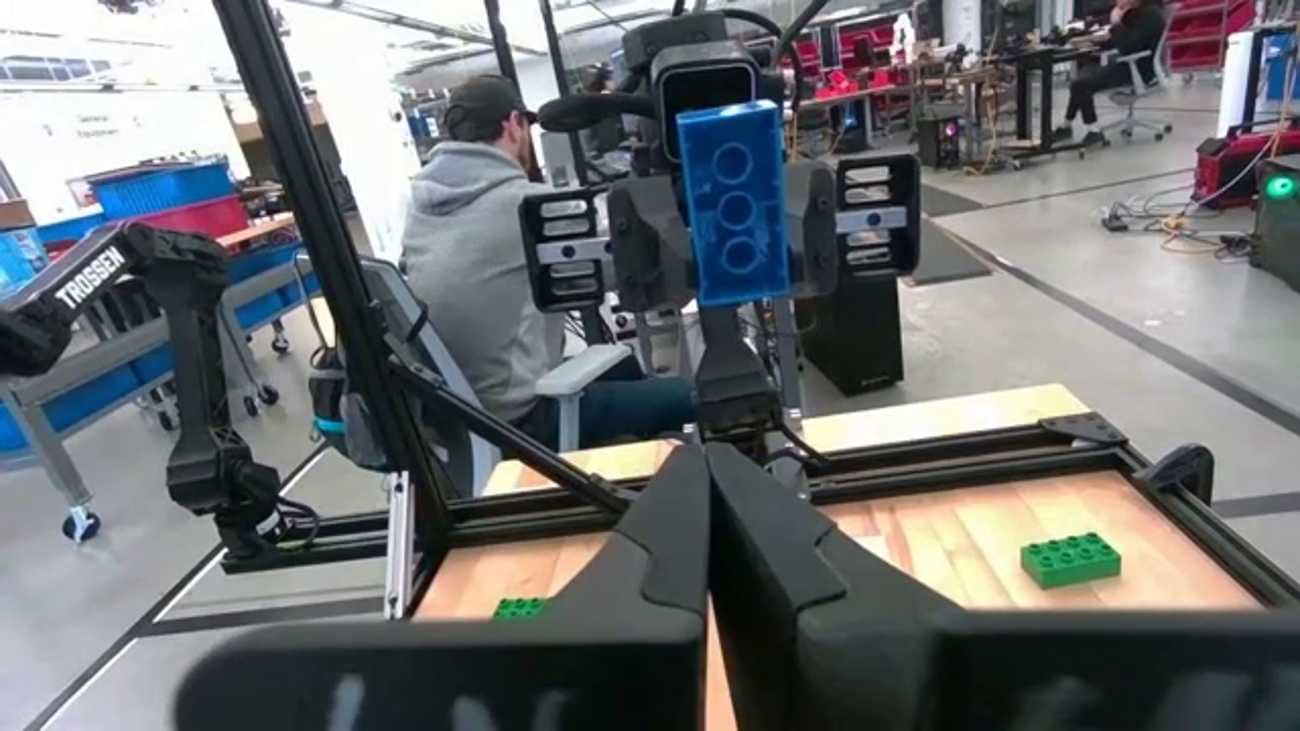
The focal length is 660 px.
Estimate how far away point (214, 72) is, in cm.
466.5
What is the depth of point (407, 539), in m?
0.701
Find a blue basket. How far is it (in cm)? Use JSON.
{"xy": [155, 191], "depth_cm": 334.8}
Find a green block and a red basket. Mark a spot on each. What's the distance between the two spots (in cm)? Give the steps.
Green block: at (1077, 559), depth ~ 52.6 cm
Red basket: at (214, 216), depth ~ 349.8 cm
Gap in the image plane ~ 283.0 cm
Depth gap = 349.8 - 52.6 = 297.2 cm
Total distance = sqrt(gap in the image plane**2 + depth gap**2) = sqrt(283.0**2 + 297.2**2) = 410.4 cm
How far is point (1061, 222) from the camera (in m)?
4.096
